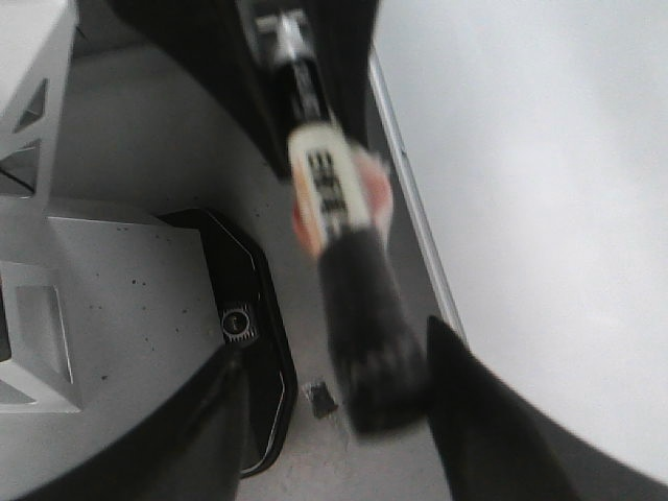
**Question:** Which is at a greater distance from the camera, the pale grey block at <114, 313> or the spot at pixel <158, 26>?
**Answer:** pale grey block at <114, 313>

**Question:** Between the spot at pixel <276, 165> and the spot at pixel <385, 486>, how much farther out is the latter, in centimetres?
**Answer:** 89.8

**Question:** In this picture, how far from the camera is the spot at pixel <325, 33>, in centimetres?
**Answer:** 11.2

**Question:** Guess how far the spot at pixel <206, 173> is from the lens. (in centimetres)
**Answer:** 117.3

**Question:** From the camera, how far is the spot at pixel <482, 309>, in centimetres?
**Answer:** 40.5

